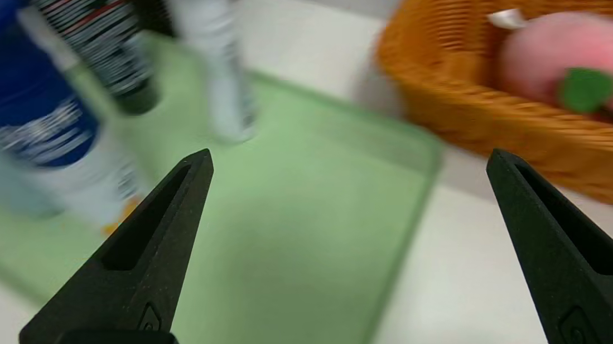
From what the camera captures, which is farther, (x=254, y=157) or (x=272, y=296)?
(x=254, y=157)

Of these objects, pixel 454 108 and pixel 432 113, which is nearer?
pixel 454 108

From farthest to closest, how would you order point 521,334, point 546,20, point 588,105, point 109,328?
point 546,20 > point 588,105 > point 521,334 > point 109,328

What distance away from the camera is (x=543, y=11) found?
34.1cm

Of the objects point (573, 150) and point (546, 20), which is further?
point (546, 20)

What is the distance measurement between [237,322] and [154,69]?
0.955ft

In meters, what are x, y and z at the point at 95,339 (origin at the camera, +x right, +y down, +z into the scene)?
(-0.036, 0.029, 0.062)

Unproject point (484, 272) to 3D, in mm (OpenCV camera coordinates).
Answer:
(130, 73, 258)

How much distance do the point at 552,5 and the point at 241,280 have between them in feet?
1.218

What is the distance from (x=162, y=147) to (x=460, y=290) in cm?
27.4

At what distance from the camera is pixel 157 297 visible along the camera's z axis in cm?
8.2

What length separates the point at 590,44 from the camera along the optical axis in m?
0.261

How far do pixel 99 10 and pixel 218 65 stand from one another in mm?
107

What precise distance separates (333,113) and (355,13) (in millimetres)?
182

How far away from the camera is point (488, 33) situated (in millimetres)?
372

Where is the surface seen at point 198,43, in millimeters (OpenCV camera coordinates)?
(-72, -86, 246)

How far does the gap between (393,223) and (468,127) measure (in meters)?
0.097

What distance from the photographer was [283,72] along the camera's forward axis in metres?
0.403

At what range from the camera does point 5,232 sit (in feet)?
0.922

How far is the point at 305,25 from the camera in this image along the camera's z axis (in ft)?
1.499

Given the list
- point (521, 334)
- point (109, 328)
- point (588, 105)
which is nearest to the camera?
point (109, 328)

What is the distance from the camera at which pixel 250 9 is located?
0.484m

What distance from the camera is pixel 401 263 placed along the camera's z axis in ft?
0.861
